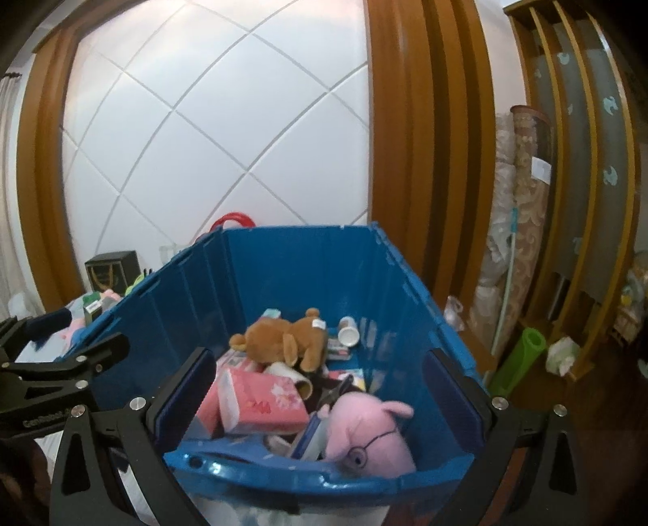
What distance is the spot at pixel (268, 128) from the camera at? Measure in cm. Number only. 74.9
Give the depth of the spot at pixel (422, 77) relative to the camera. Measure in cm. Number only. 56.0
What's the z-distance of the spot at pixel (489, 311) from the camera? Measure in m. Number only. 0.909
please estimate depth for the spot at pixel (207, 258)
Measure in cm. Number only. 50.2
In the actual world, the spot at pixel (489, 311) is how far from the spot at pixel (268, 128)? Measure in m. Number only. 1.157
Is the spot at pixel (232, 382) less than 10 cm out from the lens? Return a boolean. False
